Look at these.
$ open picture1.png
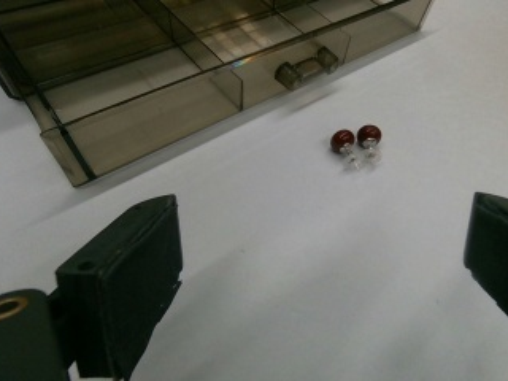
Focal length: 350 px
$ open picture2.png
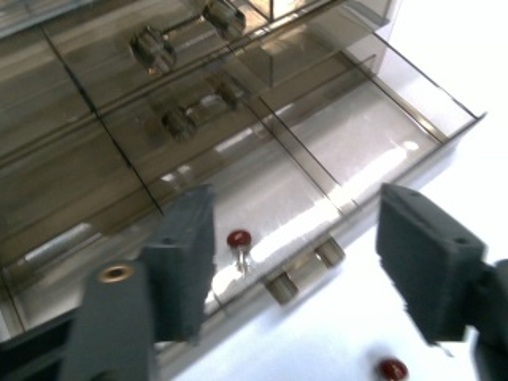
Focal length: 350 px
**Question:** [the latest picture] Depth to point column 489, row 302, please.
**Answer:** Roughly 6.5 cm

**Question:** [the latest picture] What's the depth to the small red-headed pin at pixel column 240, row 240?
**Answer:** Roughly 16.2 cm

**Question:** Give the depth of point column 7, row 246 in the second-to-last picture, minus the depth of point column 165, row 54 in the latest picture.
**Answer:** 3.0 cm

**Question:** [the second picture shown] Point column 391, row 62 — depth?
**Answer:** Roughly 19.0 cm

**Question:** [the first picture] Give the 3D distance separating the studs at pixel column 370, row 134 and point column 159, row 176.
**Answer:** Roughly 9.6 cm

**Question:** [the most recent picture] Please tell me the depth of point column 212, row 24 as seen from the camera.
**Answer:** Roughly 10.6 cm

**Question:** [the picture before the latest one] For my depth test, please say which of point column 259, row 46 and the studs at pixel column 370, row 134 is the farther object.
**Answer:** Point column 259, row 46

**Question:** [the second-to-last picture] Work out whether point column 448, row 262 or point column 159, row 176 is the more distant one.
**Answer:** Point column 159, row 176

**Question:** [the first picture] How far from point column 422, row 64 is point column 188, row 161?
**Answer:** Roughly 15.6 cm

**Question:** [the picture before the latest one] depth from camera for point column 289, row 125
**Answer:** Roughly 16.8 cm

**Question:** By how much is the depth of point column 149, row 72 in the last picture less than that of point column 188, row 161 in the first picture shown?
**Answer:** 5.1 cm

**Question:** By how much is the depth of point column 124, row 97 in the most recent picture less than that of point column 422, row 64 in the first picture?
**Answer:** 9.0 cm

